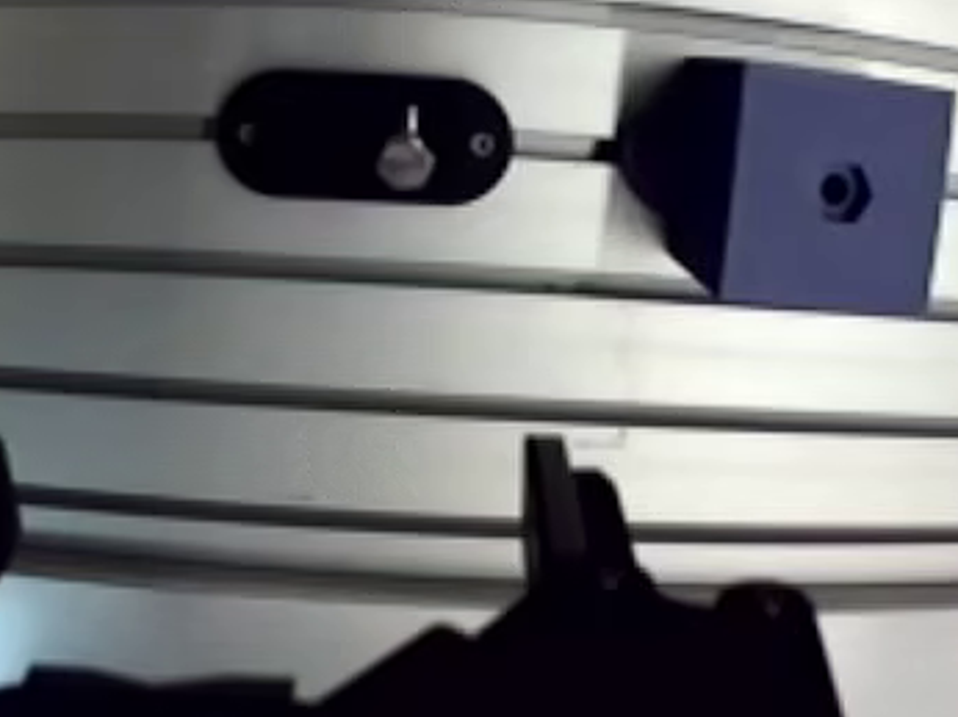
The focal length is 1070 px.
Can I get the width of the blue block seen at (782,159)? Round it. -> 8 centimetres
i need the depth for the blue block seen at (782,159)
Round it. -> 31 centimetres
